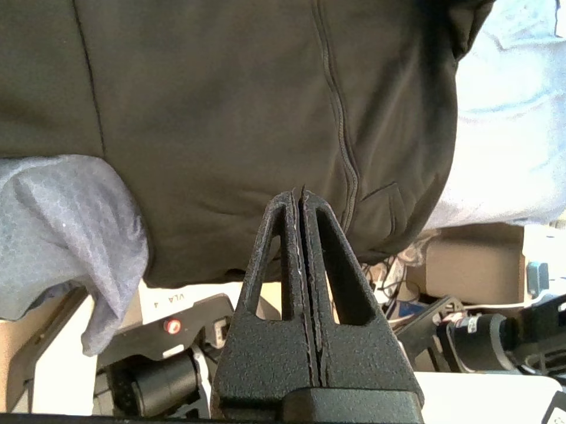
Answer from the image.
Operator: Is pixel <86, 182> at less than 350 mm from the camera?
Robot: Yes
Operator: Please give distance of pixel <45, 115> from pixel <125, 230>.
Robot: 105 mm
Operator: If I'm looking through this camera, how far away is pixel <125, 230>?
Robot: 293 mm
